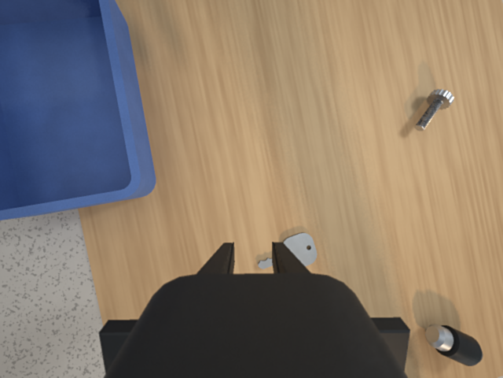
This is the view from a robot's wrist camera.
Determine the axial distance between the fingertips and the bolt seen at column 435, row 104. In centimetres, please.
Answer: roughly 11.0 centimetres
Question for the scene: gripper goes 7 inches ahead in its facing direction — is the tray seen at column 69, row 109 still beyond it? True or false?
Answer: false
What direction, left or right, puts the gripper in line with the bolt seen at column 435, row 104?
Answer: right
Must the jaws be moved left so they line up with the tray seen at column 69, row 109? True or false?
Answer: true
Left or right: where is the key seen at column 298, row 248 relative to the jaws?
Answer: right
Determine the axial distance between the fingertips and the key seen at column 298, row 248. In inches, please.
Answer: roughly 2.9 inches
